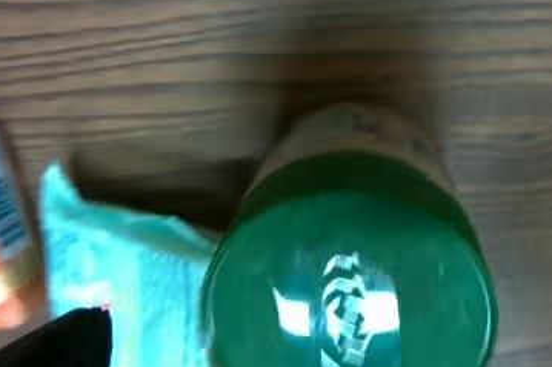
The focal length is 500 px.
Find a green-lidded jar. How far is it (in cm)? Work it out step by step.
Location: (349, 304)
Endpoints: (237, 216), (493, 343)
Size in pixels = √((493 − 237)² + (343 − 216)²) = 286 px
Physical size ≈ 6.3 cm
Distance from the camera = focal length × physical size ÷ size in pixels = 500 × 6.3 ÷ 286 = 11.0 cm
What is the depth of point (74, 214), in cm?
16.9
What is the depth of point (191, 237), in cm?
16.8
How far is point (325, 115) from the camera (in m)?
0.164
